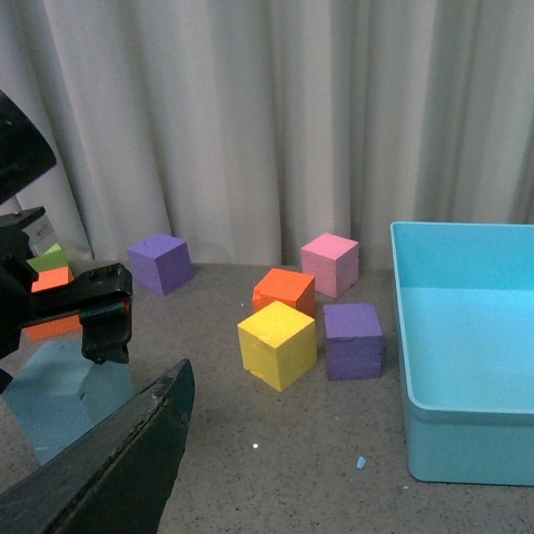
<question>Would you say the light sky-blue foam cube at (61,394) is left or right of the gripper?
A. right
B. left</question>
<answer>B</answer>
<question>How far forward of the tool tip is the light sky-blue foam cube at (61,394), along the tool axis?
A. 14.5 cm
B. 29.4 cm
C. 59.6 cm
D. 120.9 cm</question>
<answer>A</answer>
